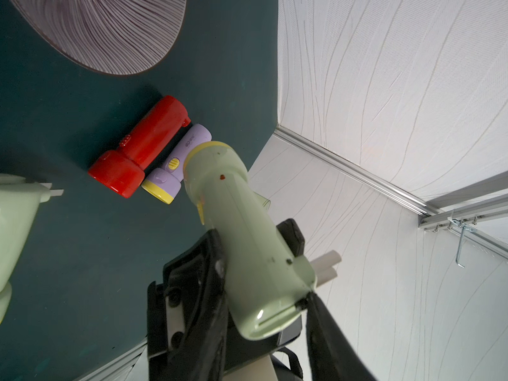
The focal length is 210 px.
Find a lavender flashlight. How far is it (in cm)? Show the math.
Location: (162, 183)
Opposite edges: (154, 196), (201, 125)
Span in the image = sqrt((201 - 154)^2 + (196 - 125)^2) = 85 px
Actual span ≈ 11.8 cm
Distance = focal length * actual span / span in the image = 210 * 11.8 / 85 = 29.2 cm
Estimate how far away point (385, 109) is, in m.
0.475
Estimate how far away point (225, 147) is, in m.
0.154
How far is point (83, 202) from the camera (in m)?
0.237
